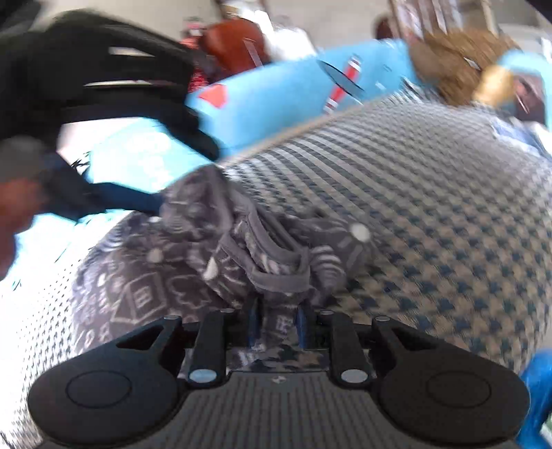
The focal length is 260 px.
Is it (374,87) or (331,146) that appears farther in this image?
(374,87)

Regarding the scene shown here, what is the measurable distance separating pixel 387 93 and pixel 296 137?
0.343 metres

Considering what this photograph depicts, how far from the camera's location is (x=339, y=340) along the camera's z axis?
0.241 ft

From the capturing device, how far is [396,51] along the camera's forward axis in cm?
58.6

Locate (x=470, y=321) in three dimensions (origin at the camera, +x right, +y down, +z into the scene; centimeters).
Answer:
(17.2, 7.3, 17.3)

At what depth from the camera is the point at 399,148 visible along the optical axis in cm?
41.9

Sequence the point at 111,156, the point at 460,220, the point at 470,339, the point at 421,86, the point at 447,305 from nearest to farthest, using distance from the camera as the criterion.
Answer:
the point at 470,339
the point at 447,305
the point at 460,220
the point at 111,156
the point at 421,86

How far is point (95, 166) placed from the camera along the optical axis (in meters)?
0.478

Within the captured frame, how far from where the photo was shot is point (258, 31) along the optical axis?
93.1 cm

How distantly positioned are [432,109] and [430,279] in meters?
0.561

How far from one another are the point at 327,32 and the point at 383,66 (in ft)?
9.650

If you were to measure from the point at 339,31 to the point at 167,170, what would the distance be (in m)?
3.390

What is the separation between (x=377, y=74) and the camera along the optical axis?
60.4 cm

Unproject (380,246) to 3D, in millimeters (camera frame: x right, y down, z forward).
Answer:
(114, 8, 270)

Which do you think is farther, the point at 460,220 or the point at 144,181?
the point at 144,181

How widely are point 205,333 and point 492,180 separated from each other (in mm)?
416

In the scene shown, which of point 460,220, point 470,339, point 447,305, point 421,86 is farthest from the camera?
point 421,86

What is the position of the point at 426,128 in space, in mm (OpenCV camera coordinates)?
(321, -240, 453)

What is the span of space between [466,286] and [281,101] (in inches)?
22.01

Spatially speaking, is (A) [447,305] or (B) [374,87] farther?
(B) [374,87]

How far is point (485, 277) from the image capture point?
0.192m

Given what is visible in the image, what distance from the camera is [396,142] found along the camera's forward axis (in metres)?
0.438

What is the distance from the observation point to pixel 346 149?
0.468 meters
